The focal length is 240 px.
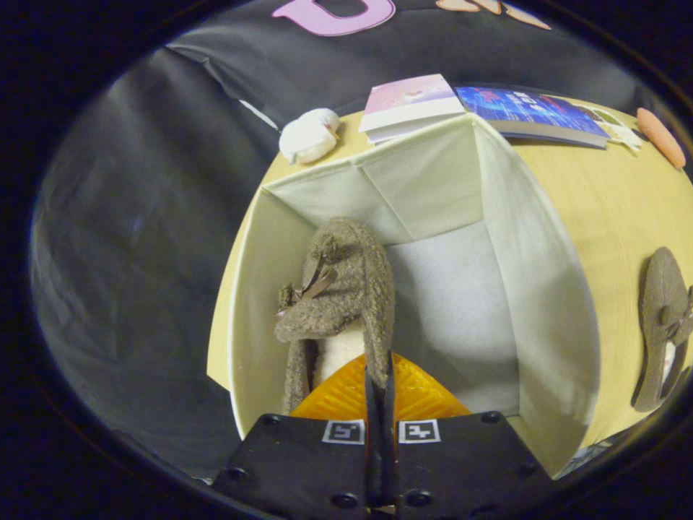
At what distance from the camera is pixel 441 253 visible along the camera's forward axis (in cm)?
23.7

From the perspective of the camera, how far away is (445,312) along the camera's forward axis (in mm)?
213

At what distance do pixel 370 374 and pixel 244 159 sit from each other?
2.607ft

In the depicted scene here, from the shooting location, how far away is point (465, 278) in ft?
0.704

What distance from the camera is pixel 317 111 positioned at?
450 millimetres

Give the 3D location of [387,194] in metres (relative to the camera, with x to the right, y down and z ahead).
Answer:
(0.033, -0.063, 0.190)

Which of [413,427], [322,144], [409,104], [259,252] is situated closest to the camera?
[413,427]

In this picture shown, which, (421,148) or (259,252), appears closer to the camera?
(421,148)

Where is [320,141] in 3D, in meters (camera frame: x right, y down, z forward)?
(-0.061, -0.275, 0.428)

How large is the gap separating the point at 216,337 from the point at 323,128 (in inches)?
21.71

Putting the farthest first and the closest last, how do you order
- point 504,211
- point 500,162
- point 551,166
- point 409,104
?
1. point 409,104
2. point 551,166
3. point 504,211
4. point 500,162

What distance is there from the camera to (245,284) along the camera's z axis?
0.165 meters

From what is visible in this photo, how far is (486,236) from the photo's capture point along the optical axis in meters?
0.216

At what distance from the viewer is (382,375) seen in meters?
0.104

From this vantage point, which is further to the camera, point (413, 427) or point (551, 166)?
point (551, 166)

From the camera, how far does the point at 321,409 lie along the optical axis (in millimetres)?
79

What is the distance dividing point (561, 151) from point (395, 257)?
1.135 ft

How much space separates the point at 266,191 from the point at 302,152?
12.28 inches

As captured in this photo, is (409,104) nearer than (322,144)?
Yes

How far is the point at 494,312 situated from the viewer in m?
0.187

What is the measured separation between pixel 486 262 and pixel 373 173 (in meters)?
0.149

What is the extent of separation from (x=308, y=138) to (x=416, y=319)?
1.418ft

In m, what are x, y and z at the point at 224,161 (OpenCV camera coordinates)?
(-0.393, -0.352, 0.613)
